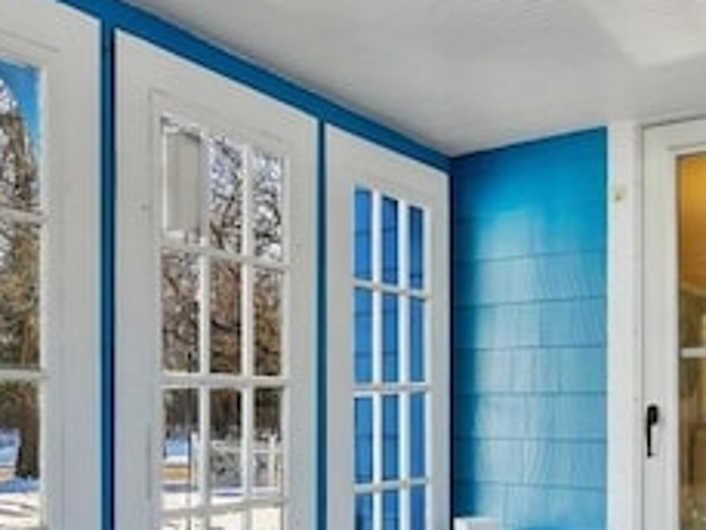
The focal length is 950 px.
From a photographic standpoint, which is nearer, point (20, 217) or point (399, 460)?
point (20, 217)

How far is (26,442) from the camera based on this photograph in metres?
2.14

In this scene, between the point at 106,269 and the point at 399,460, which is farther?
the point at 399,460

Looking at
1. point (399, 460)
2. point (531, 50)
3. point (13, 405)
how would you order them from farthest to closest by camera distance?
1. point (399, 460)
2. point (531, 50)
3. point (13, 405)

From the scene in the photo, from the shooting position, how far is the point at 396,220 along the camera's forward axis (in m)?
3.78

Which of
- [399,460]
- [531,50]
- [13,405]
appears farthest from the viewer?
[399,460]

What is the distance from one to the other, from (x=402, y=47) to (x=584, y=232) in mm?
1227

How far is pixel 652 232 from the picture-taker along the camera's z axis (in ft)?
12.0

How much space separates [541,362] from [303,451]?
1.22 metres

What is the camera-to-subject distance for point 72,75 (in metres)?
2.37

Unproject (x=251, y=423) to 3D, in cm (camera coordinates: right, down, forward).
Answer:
(-31, 49, 283)

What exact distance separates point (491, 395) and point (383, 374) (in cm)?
58

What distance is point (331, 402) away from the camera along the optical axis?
319 centimetres

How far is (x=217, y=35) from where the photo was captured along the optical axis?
2.84 metres

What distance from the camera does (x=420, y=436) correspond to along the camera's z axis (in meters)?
3.75

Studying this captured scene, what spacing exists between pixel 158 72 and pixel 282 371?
37.9 inches

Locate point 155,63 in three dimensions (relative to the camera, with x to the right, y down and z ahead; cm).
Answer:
(-53, -52, 262)

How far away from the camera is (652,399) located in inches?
141

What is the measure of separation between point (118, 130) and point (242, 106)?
0.54m

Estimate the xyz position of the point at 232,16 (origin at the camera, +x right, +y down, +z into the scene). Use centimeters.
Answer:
(-33, -66, 272)

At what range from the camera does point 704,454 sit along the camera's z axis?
3.49 meters

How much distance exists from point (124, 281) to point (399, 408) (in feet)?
5.00
